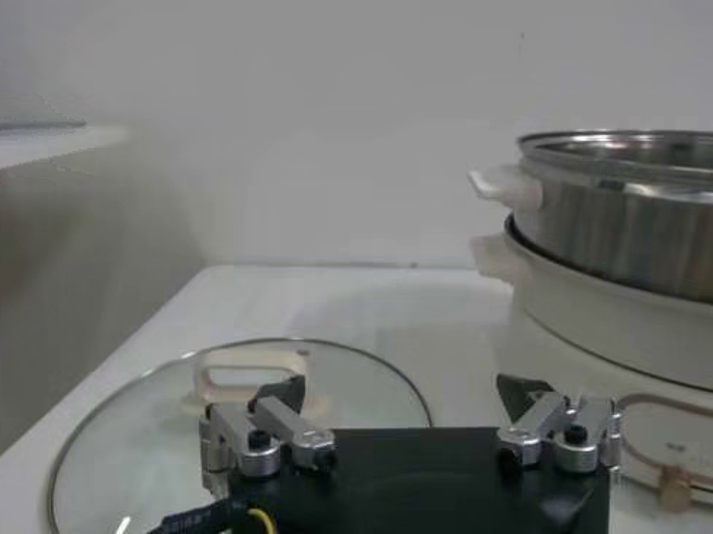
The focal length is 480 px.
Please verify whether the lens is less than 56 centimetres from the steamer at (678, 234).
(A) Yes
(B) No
A
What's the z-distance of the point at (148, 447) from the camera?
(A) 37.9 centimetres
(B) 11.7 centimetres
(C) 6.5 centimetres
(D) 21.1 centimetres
A
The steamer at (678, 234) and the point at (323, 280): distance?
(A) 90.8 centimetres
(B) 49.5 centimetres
B
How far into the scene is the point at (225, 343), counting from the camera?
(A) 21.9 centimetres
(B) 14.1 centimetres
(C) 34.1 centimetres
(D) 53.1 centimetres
D
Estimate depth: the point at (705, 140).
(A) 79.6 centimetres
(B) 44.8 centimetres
B
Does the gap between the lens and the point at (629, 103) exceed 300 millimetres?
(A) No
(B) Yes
B
